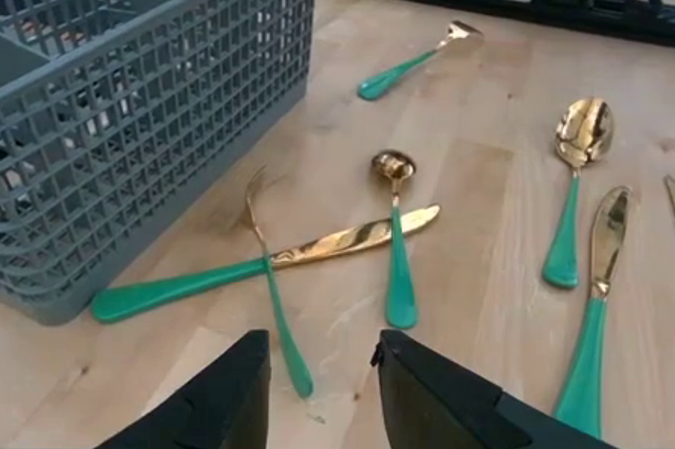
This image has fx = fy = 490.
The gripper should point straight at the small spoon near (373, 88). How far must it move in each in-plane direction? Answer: 7 cm right; 6 cm up
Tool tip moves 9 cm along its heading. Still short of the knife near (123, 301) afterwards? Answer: yes
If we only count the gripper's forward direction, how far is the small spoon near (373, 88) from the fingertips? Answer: approximately 38 cm
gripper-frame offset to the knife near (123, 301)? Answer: 10 cm left; 6 cm down; 16 cm forward
